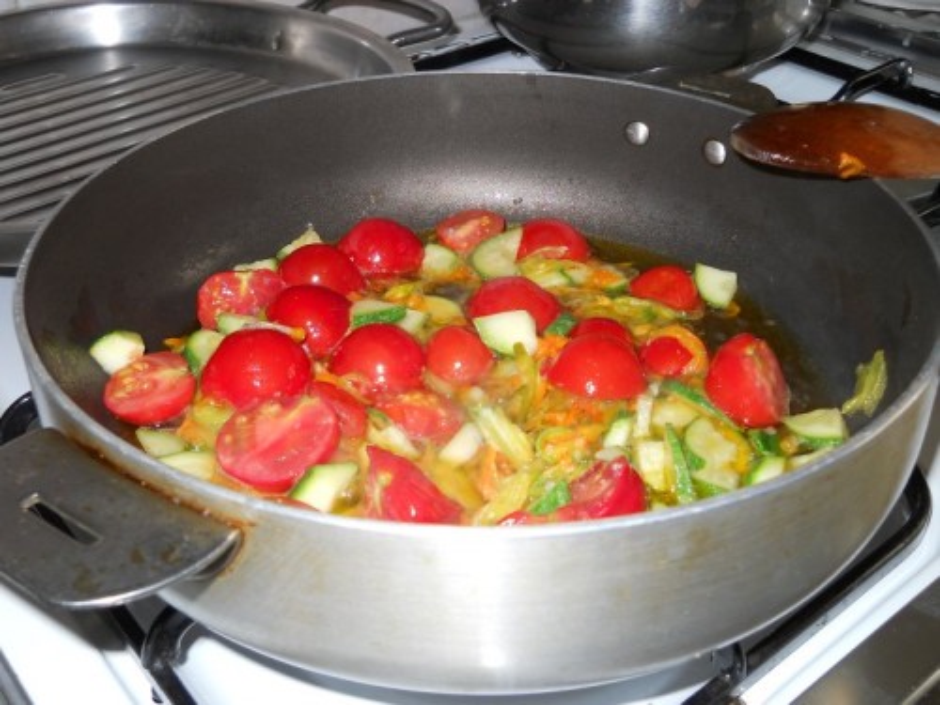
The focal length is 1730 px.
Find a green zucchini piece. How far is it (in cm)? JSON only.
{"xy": [681, 469], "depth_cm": 48.5}
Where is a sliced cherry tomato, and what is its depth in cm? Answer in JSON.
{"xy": [595, 497], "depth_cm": 45.1}
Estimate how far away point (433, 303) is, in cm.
57.1
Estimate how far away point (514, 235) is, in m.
0.589
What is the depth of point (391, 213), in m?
0.603
